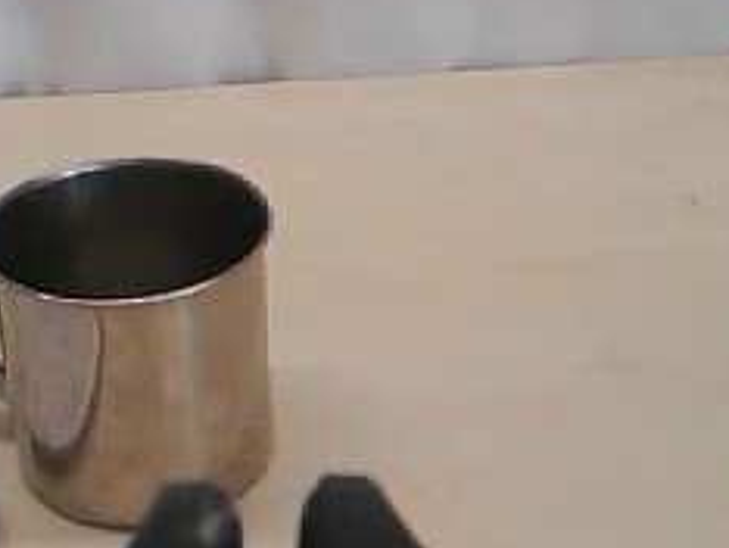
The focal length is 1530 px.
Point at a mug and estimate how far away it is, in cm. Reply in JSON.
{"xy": [126, 266], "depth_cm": 46.7}
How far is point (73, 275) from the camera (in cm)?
46.1
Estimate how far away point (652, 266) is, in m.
0.55
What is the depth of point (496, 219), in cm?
58.5
